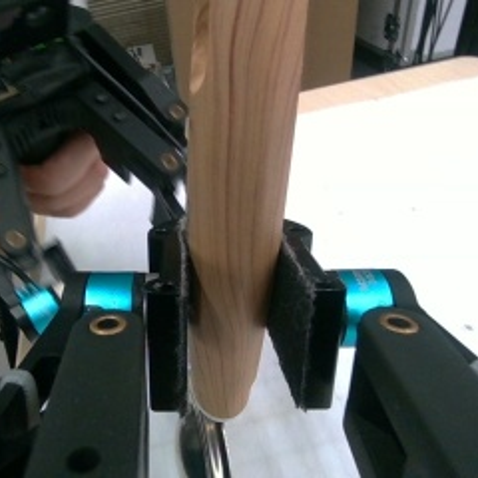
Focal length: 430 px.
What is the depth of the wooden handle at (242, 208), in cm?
8.5
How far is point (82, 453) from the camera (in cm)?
4.7
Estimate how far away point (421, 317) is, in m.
0.069
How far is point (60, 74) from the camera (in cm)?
16.4
